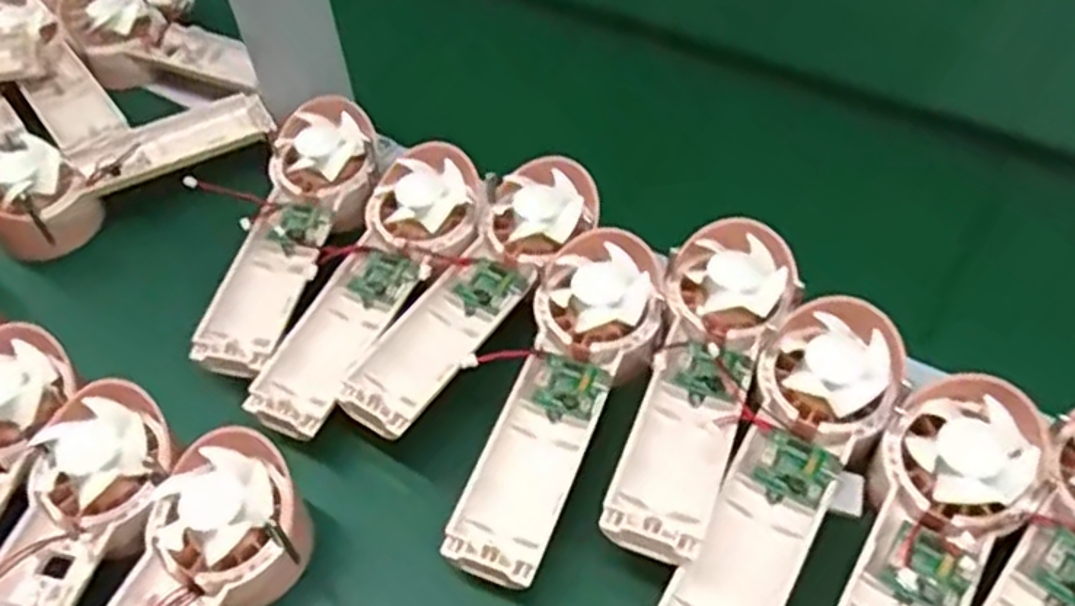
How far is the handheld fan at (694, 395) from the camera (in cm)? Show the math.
Edges: (760, 220), (627, 550)
Actual span ≈ 16.2 cm
Span in pixels = √((760 - 627)² + (550 - 220)²) = 356 px
Focal length ≈ 880 px
Distance from the camera = focal length × actual span / span in pixels = 880 × 16.2 / 356 = 40.0 cm
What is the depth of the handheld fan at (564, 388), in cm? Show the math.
Edges: (636, 235), (479, 578)
Actual span ≈ 17.4 cm
Span in pixels = √((636 - 479)² + (578 - 235)²) = 377 px
Distance from the camera = focal length × actual span / span in pixels = 880 × 17.4 / 377 = 40.6 cm
